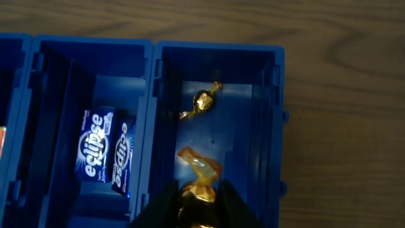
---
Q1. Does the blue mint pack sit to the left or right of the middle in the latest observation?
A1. left

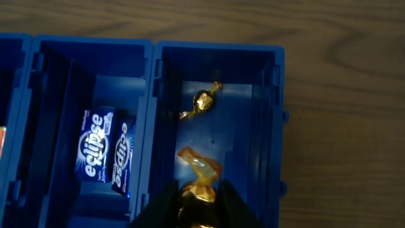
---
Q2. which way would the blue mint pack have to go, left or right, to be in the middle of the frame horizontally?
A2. right

